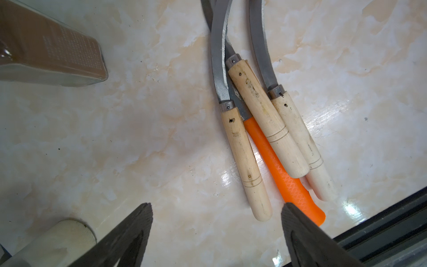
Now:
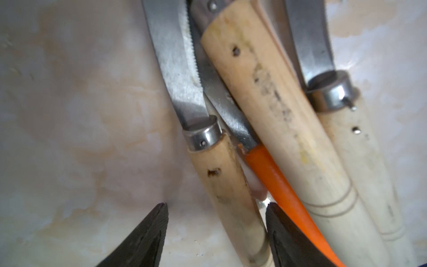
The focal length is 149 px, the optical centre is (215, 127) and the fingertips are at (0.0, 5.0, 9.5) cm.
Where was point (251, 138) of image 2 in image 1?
[246, 112]
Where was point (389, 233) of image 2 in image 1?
[313, 163]
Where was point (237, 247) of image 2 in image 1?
[241, 166]
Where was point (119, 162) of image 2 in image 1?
[183, 123]
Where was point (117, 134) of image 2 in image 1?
[186, 108]
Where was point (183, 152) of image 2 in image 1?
[215, 119]
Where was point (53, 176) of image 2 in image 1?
[149, 129]
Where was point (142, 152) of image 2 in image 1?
[195, 119]
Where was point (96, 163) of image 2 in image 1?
[172, 123]
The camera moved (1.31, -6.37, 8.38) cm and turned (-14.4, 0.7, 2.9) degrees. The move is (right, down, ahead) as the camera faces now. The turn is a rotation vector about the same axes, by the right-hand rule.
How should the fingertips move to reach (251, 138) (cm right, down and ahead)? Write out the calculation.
Match in image 1: (246, 112)
Lens distortion: small
Corrected for the turn = (246, 112) rotated by (14.4, -0.7, -2.9) degrees = (244, 71)
Parallax in y = 71 − 138 = -67 px
Pixels from centre = 71 − 127 = -56 px
Depth = (focal length × move down − pixels from centre × move ahead) / parallax = (149 × (-6.37) − (-56) × 8.38) / (-67) = (-949.13 − (-469.28)) / (-67) = -479.85 / (-67) = 7.2 cm
Right of the camera = (x − centre x) × depth / focal length = (251 − 215) × 7.2 / 149 = 1.7 cm
Down from the camera = (y − centre y) × depth / focal length = (138 − 127) × 7.2 / 149 = 0.5 cm
From the fingertips = (right, down, depth) − fingertips = (1.7, 0.5, 7.2) − (0.0, 5.0, 9.5) = (1.7, -4.5, -2.3) cm
Between the fingers? no
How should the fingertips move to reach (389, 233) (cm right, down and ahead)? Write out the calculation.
Match in image 1: (313, 163)
Lens distortion: small
Corrected for the turn = (313, 163) rotated by (14.4, -0.7, -2.9) degrees = (309, 120)
Parallax in y = 120 − 233 = -113 px
Pixels from centre = 120 − 127 = -7 px
Depth = (focal length × move down − pixels from centre × move ahead) / parallax = (149 × (-6.37) − (-7) × 8.38) / (-113) = (-949.13 − (-58.66)) / (-113) = -890.47 / (-113) = 7.9 cm
Right of the camera ≈ 9.2 cm
Down from the camera ≈ 5.2 cm
From the fingertips = (right, down, depth) − fingertips = (9.2, 5.2, 7.9) − (0.0, 5.0, 9.5) = (9.2, 0.2, -1.6) cm
Between the fingers? no
